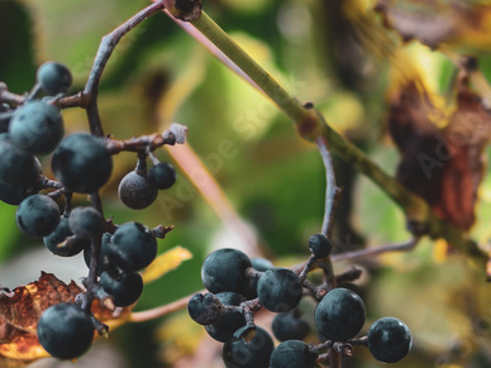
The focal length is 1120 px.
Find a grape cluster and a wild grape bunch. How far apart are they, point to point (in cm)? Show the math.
Grape cluster: at (299, 362), depth ≈ 25.7 cm
Wild grape bunch: at (62, 194), depth ≈ 26.2 cm
Difference in the image plane ≈ 6.7 cm
Depth difference = 26.2 - 25.7 = 0.5 cm
Straight-line distance = √(difference in the image plane² + depth difference²) = √(6.7² + 0.5²) = 6.7 cm
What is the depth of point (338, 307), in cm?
25.3
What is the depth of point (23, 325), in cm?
27.9
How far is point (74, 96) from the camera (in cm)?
25.5
